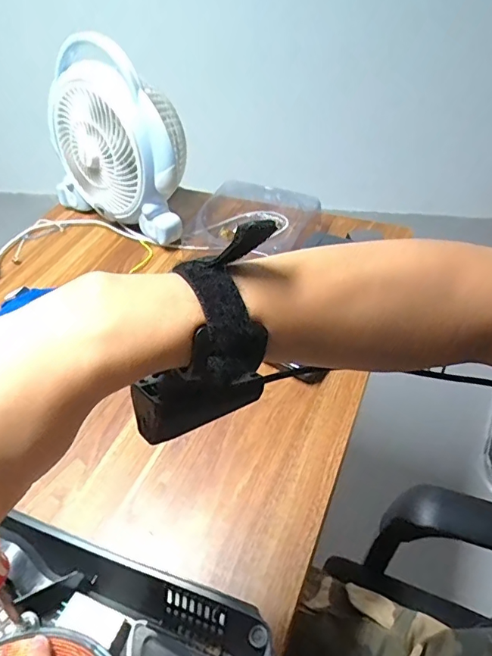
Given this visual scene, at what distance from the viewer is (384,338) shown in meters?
0.252

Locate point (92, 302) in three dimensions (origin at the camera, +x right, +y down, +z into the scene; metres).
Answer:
(-0.065, -0.011, 0.198)

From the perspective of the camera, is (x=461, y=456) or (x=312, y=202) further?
(x=461, y=456)

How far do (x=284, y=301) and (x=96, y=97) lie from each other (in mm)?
573

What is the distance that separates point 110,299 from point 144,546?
0.287 metres

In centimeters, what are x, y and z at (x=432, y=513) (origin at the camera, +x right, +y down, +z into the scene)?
(19.9, 19.7, 50.1)

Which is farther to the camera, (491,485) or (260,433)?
(491,485)

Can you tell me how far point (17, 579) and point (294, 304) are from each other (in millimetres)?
330

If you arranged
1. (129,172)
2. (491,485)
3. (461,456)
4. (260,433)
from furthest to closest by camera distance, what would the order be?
(461,456) > (491,485) > (129,172) > (260,433)

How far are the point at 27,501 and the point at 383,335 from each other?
0.376m

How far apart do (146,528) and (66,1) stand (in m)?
2.060

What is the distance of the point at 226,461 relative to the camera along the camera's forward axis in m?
0.462

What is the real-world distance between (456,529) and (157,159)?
582 mm

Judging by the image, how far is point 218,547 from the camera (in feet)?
1.337

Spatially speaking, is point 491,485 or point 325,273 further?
point 491,485

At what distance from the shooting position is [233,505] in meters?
0.430

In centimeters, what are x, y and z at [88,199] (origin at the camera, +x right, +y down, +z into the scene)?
(-25.7, -20.9, 76.7)

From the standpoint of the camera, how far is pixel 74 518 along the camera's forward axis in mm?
422

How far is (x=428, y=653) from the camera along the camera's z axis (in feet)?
1.554

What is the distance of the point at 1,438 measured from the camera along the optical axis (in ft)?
0.596

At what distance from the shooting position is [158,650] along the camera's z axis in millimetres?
338

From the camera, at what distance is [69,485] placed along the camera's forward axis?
45.0 centimetres

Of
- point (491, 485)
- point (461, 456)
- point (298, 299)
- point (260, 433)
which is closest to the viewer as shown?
point (298, 299)
